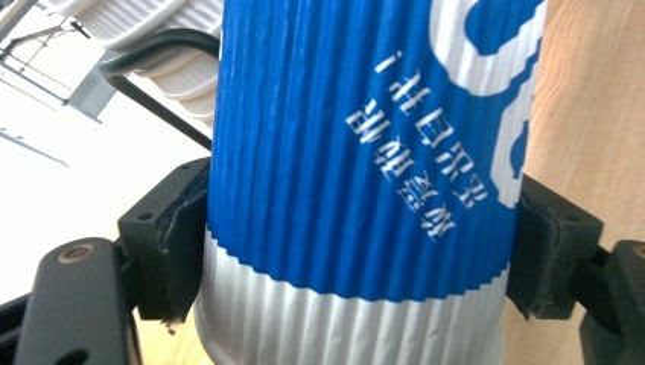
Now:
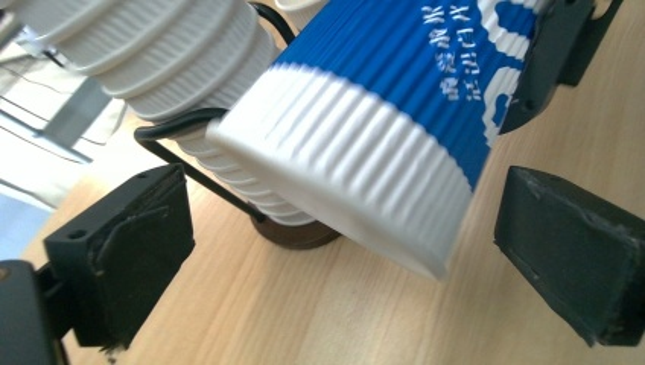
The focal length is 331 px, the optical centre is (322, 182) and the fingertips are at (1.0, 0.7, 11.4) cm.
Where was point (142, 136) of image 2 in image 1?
[105, 70]
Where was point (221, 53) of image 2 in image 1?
out of view
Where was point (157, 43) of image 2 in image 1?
out of view
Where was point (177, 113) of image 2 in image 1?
[140, 36]
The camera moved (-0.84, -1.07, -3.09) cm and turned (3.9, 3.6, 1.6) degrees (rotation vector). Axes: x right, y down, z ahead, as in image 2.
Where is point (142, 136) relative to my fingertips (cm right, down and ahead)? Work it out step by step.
Same point in image 1: (105, 70)
Lens distortion: small
Without the rotation = (105, 70) rotated by (-3.9, -3.6, -1.6) degrees = (76, 97)
Shift in x = 76 − 142 = -66 px
Pixels from centre = 76 − 322 = -246 px
Depth = (focal length × move right − pixels from centre × move ahead) / shift = (331 × (-0.84) − (-246) × (-3.09)) / (-66) = (-278.04 − 760.14) / (-66) = -1038.18 / (-66) = 15.7 cm
Right of the camera = (x − centre x) × depth / focal length = (142 − 322) × 15.7 / 331 = -8.5 cm
Down from the camera = (y − centre y) × depth / focal length = (136 − 182) × 15.7 / 331 = -2.2 cm
From the fingertips = (right, down, depth) − fingertips = (-8.5, -2.2, 15.7) − (1.0, 0.7, 11.4) = (-9.5, -2.9, 4.3) cm
Would the fingertips close on that exact spot? no
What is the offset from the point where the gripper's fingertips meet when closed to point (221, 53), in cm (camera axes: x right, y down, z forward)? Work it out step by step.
Same point in image 1: out of view, so can't triangulate
Estimated depth ≈ 13.9 cm
Right of the camera = (x − centre x) × depth / focal length = (221 − 322) × 13.9 / 331 = -4.2 cm
Down from the camera = (y − centre y) × depth / focal length = (53 − 182) × 13.9 / 331 = -5.4 cm
From the fingertips = (right, down, depth) − fingertips = (-4.2, -5.4, 13.9) − (1.0, 0.7, 11.4) = (-5.2, -6.1, 2.5) cm
Would the fingertips close on that exact spot? no
